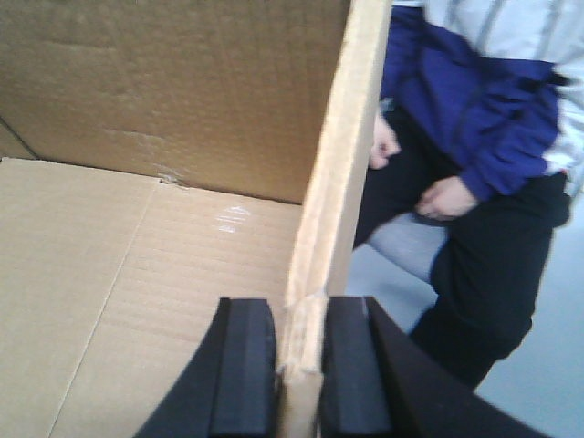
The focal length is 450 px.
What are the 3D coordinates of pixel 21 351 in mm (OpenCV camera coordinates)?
(-178, 97, 300)

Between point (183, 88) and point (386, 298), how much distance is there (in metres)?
0.911

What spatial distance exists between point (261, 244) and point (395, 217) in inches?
24.62

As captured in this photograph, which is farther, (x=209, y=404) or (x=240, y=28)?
(x=240, y=28)

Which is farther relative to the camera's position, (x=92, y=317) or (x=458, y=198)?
(x=458, y=198)

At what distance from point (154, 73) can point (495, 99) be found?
2.410 feet

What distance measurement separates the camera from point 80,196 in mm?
358

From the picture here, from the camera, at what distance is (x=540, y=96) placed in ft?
2.597

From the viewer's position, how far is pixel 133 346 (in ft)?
0.970

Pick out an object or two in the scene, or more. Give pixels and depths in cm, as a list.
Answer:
- seated person [475,138]: 85.2 cm

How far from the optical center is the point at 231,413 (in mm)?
76

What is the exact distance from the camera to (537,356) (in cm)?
100.9

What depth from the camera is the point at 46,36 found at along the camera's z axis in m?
0.256

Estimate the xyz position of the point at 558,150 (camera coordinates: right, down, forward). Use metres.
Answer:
(0.467, -0.096, 0.792)

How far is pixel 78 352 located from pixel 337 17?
258 mm

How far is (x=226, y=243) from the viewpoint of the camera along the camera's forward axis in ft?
1.178

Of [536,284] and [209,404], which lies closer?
[209,404]

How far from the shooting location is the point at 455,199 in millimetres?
853
